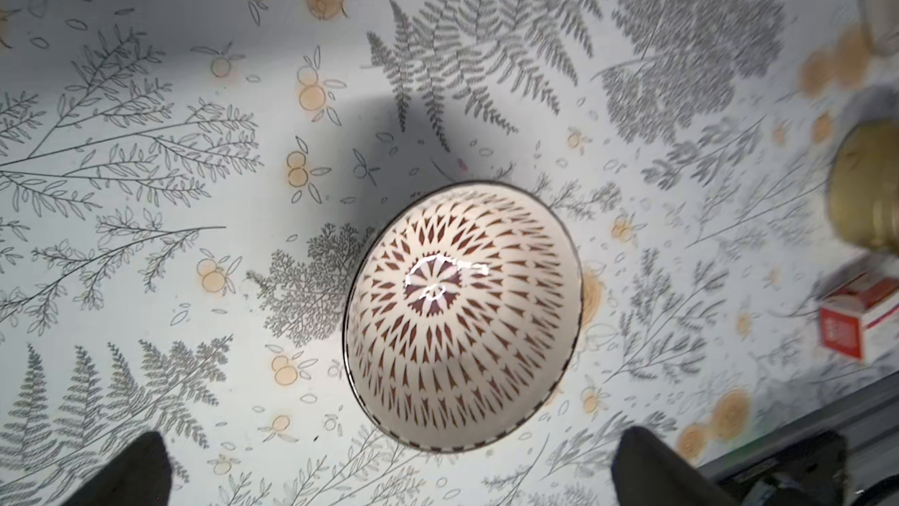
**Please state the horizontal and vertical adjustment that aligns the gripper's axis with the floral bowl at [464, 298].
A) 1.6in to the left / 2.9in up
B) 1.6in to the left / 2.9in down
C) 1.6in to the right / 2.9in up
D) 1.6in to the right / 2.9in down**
D)

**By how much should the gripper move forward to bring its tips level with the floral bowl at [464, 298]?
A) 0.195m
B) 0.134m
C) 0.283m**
B)

